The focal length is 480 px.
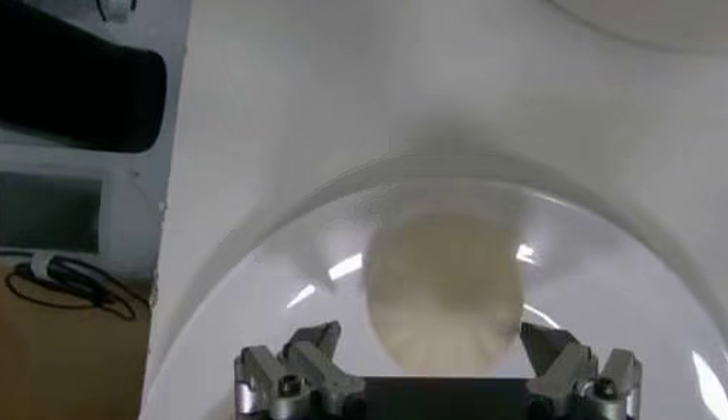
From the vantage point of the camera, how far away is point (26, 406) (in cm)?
101.7

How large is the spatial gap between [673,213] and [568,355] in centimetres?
14.2

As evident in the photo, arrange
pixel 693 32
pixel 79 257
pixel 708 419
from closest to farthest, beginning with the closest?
pixel 708 419
pixel 693 32
pixel 79 257

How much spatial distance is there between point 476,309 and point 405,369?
1.85 inches

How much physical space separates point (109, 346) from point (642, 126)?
1.06 m

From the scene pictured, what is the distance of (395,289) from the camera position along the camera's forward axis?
22.5 centimetres

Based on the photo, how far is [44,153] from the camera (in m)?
0.81

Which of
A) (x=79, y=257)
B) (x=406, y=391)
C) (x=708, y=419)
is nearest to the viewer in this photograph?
(x=406, y=391)

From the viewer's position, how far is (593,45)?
269 millimetres

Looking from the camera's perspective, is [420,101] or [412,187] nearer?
[412,187]

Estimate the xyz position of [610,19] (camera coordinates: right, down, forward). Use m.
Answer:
(0.142, -0.109, 0.262)

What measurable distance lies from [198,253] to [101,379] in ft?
3.00

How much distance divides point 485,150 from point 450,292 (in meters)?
0.09

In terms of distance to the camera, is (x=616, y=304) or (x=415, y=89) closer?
(x=616, y=304)

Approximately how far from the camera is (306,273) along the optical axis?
25.0cm

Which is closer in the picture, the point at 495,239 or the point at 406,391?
the point at 406,391

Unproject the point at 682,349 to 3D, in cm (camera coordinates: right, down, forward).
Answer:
(16.6, 7.2, 23.1)

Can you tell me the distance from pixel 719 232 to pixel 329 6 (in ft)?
0.86

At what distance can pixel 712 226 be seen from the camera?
0.833 feet

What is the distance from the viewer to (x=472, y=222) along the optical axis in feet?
0.76

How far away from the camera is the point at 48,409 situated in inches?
39.90

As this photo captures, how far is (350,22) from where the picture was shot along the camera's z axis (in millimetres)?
282

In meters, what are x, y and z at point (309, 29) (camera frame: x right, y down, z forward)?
(-0.031, -0.105, 0.284)
